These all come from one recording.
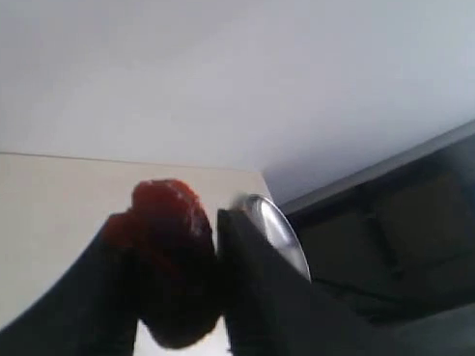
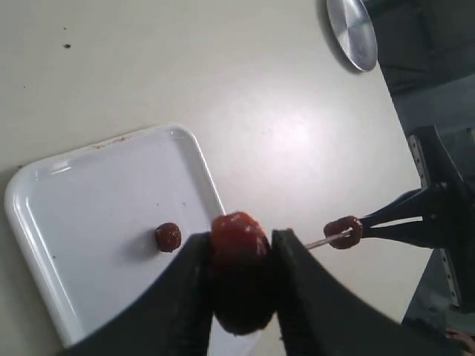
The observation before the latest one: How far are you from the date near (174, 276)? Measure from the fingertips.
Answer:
about 0.6 inches
